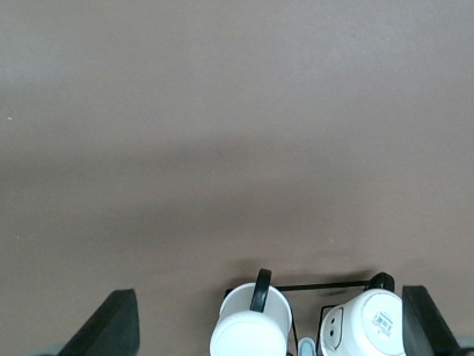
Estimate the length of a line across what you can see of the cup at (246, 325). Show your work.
Physical size ≈ 8.2 cm
Edges: (218, 320), (287, 334)
Apparent size = √((287 - 218)² + (334 - 320)²) = 70 px
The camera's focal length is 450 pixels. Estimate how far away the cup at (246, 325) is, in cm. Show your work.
Depth = focal length · physical size / apparent size = 450 · 8.2 / 70 = 52.7 cm
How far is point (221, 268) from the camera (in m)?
0.65
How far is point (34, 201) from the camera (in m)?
0.63
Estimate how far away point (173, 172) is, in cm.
62.7
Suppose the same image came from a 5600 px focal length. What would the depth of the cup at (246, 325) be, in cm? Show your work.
Depth = focal length · physical size / apparent size = 5600 · 8.2 / 70 = 656.0 cm
